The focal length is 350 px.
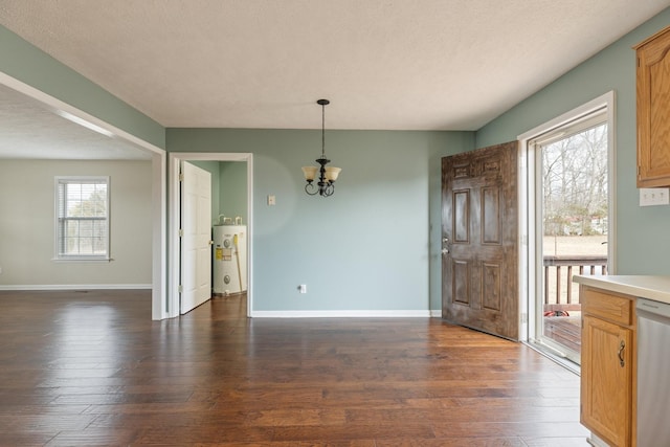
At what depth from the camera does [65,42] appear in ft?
7.87

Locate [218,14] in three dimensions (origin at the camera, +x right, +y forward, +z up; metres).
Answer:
(-0.69, 2.08, 1.24)

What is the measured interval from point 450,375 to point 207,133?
12.7ft

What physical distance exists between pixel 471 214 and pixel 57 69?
4038mm

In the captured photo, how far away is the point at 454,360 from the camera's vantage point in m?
3.02

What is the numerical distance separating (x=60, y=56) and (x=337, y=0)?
84.2 inches

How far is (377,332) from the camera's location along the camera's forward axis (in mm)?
3834

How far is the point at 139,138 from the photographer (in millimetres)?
3861

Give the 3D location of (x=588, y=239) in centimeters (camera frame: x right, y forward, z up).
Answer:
(219, 302, -14)

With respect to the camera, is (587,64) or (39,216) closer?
(587,64)

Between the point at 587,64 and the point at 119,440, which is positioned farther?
the point at 587,64

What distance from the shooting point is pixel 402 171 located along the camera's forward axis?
4.55 metres

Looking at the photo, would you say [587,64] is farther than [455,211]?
No

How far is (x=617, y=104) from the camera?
235cm

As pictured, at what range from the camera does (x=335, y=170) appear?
3.67m

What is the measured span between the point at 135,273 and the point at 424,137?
569 cm

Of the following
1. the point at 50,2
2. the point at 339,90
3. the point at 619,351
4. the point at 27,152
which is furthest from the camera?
the point at 27,152

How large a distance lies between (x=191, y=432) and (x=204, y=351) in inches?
52.5

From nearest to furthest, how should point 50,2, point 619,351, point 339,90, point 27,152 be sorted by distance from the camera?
point 619,351 < point 50,2 < point 339,90 < point 27,152

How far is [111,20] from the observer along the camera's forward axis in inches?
84.1

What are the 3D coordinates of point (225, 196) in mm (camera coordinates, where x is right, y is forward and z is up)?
(-2036, 6527, 506)

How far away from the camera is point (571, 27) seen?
220cm

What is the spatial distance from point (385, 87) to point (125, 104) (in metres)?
2.63
